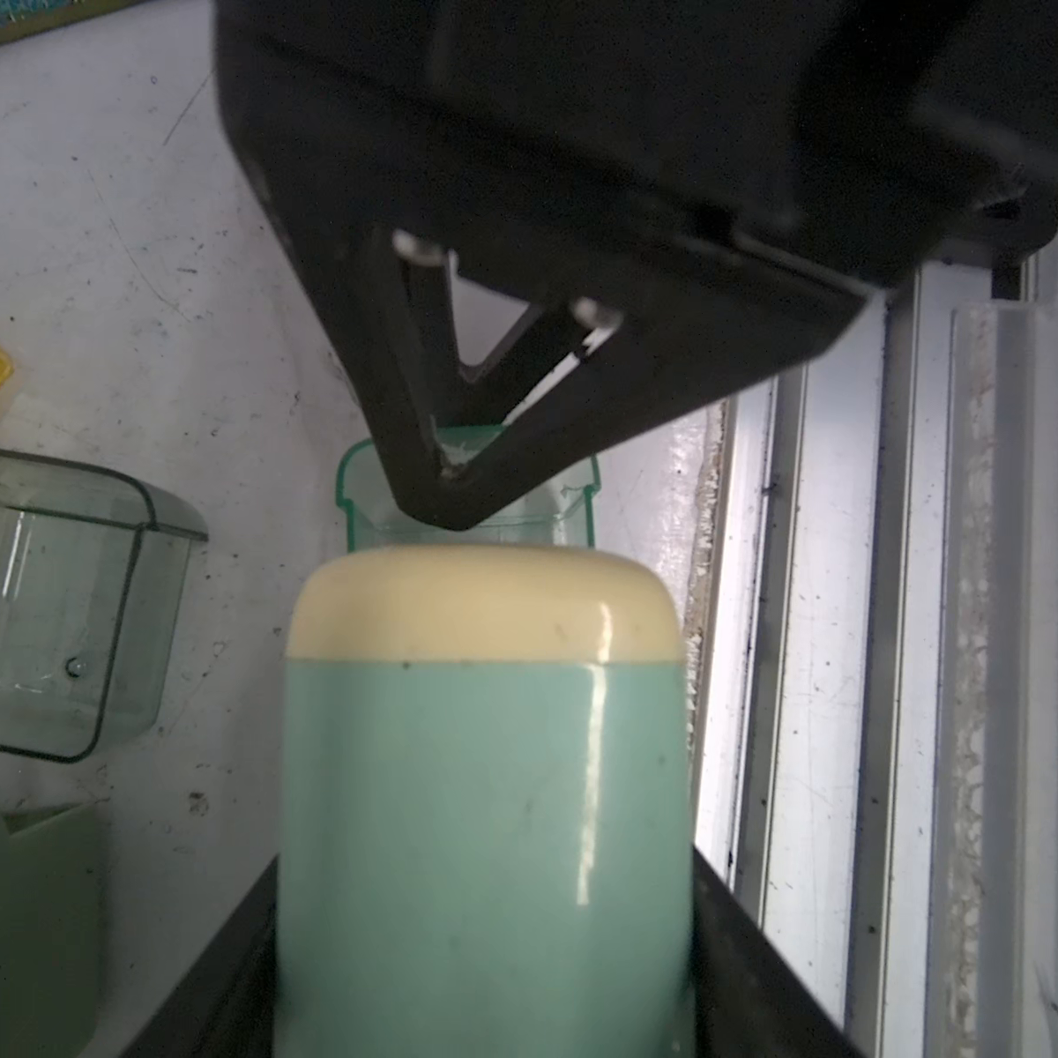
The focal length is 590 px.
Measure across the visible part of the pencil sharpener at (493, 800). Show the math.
Real size: about 5.1 cm
Opposite edges: (281, 800), (691, 800)
Size in the image = 691 - 281 = 410 px
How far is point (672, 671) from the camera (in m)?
0.075
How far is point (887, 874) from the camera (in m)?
0.141
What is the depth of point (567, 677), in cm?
6.8
